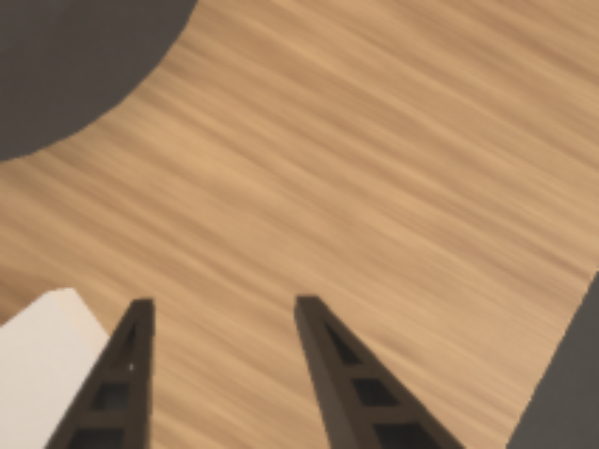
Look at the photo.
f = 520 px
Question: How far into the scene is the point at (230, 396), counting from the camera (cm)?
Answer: 23.8 centimeters

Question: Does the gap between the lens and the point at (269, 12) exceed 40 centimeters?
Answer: No

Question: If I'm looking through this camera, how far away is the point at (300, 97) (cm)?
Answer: 25.8 centimeters

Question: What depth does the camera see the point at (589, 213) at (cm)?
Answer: 28.6 centimeters

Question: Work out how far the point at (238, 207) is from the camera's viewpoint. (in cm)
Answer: 24.7 centimeters

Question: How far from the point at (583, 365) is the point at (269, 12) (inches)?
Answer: 44.2 inches

